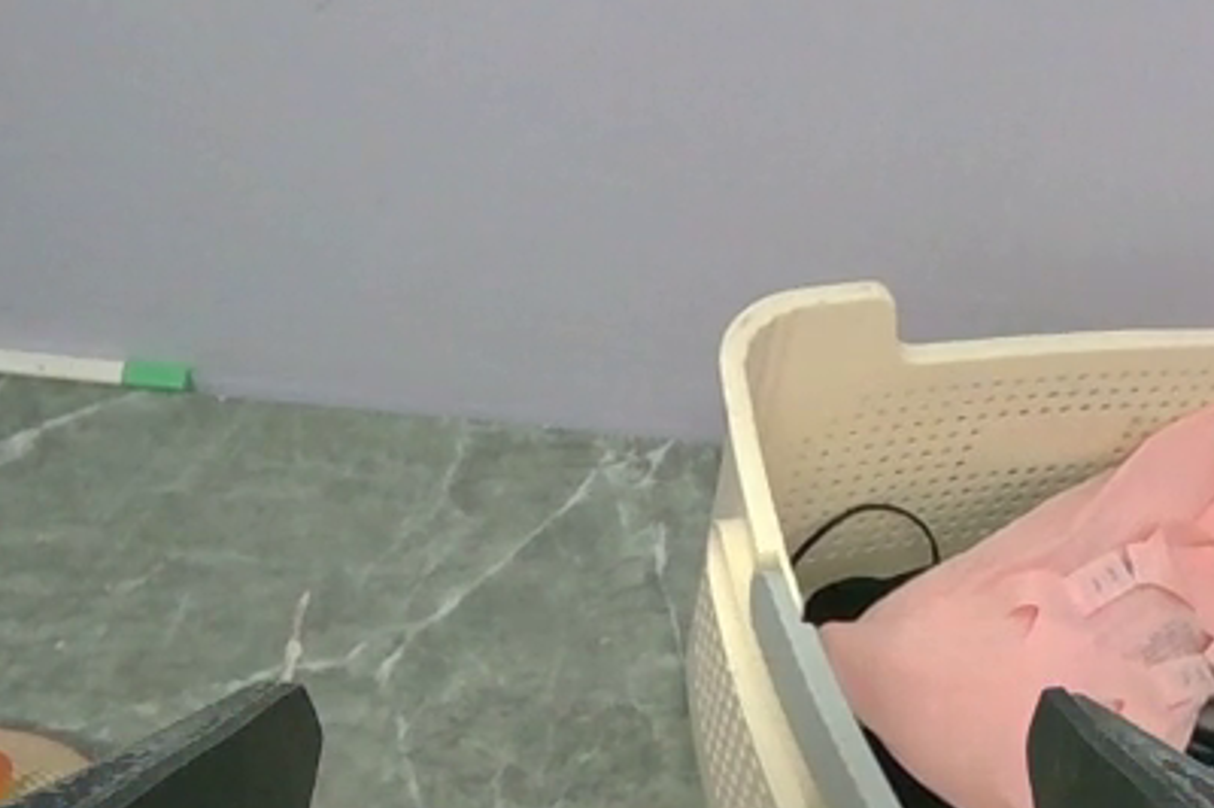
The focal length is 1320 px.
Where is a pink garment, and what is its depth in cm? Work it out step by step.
Position in the image: (1176, 584)
Opposite edges: (1053, 500), (1188, 730)
Apparent span = √((1188 - 1053)² + (730 - 500)²) = 267 px
Actual span ≈ 12.0 cm
Distance = focal length × actual span / apparent span = 1320 × 12.0 / 267 = 59.3 cm
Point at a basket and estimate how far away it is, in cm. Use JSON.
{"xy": [954, 432], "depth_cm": 56.6}
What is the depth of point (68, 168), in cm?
57.7
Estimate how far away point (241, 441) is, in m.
0.65
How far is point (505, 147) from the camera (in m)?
0.57
